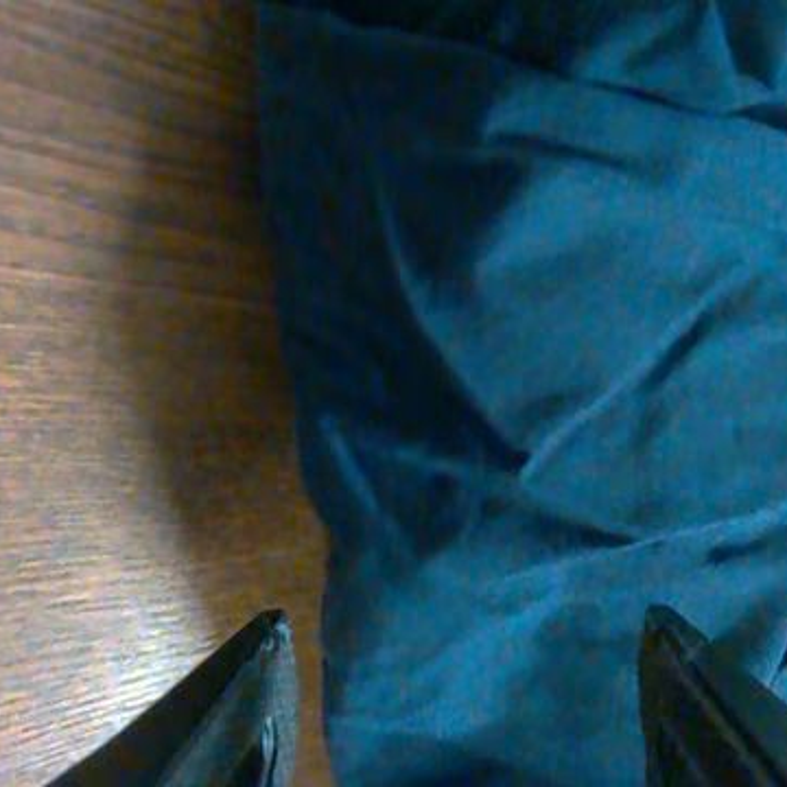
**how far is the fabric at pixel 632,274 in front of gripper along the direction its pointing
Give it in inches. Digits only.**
2.8

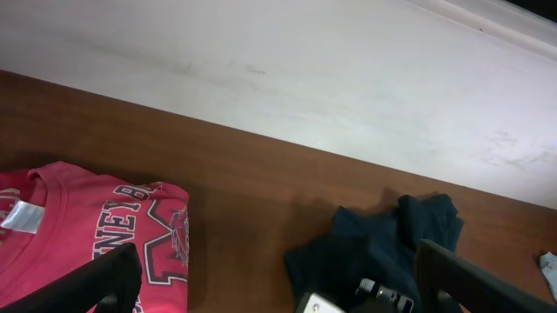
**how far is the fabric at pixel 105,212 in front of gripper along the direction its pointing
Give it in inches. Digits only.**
9.0

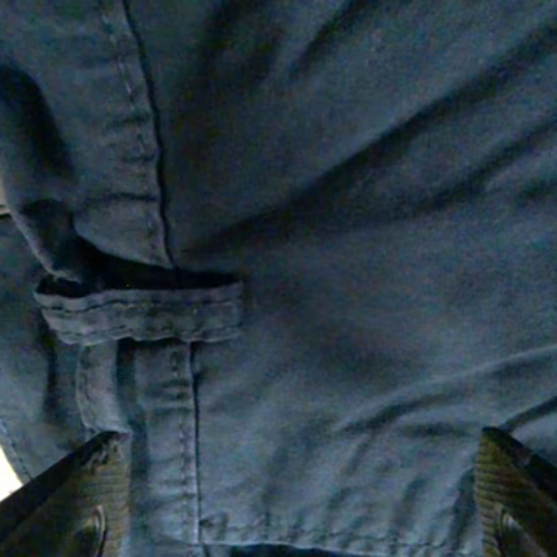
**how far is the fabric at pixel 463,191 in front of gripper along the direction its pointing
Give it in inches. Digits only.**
2.1

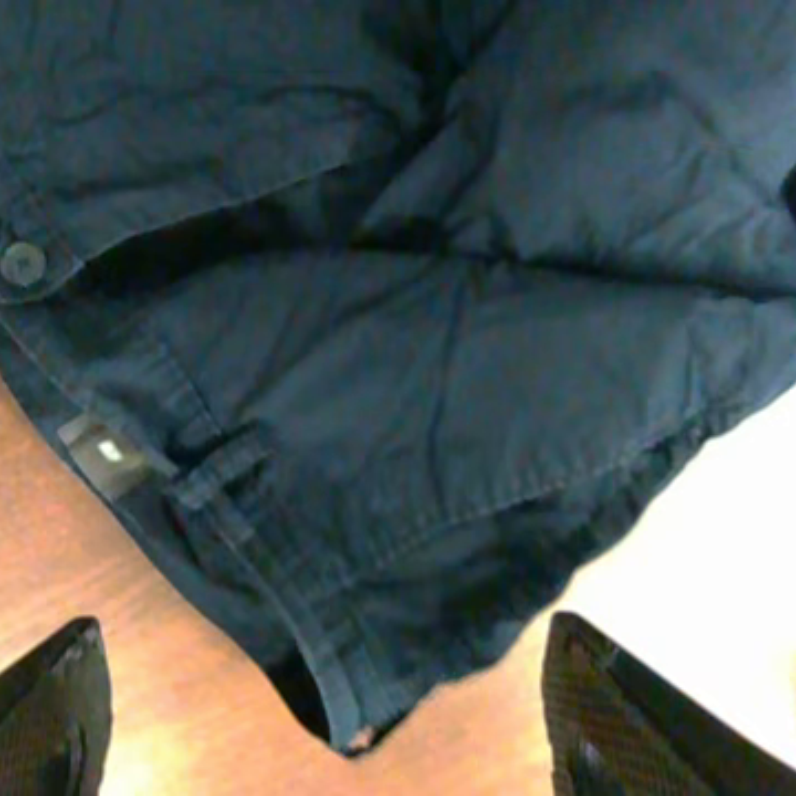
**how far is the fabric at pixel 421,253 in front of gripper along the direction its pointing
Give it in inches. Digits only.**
8.3

